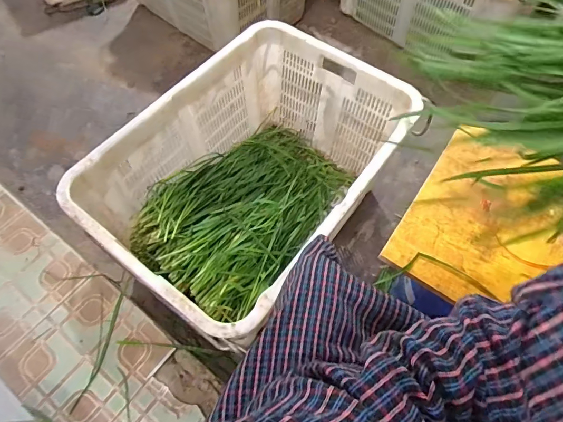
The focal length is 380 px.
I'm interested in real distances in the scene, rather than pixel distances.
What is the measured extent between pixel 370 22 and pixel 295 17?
0.949 ft

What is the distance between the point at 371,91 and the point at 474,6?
0.55 m

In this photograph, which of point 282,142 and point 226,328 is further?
point 282,142

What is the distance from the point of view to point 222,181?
1.02 metres

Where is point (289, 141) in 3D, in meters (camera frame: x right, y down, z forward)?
(0.024, -0.221, 1.216)

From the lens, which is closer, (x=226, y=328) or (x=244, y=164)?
(x=226, y=328)

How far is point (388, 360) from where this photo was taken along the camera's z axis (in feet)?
0.92

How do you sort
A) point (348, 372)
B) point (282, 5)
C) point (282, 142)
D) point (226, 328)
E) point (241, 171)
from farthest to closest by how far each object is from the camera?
point (282, 5), point (282, 142), point (241, 171), point (226, 328), point (348, 372)

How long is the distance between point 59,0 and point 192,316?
161.2 cm

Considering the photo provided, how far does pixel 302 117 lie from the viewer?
1149mm

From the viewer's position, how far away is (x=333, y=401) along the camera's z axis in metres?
0.25

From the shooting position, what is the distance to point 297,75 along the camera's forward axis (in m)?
1.04

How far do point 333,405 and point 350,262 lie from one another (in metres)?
0.82

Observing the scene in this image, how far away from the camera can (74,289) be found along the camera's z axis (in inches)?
31.35

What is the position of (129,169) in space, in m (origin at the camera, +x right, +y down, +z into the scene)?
(-0.336, -0.092, 0.840)

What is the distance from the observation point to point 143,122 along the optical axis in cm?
80.1

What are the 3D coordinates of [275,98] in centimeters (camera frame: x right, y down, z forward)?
(-1.7, -33.8, 115.0)

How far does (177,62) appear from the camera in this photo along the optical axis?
136.1 centimetres

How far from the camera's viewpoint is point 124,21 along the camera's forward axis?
1527 millimetres

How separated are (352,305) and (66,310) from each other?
0.60 meters

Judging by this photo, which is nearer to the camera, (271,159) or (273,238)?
(273,238)

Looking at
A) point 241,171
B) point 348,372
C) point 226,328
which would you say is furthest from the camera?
point 241,171

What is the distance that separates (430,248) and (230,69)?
642mm
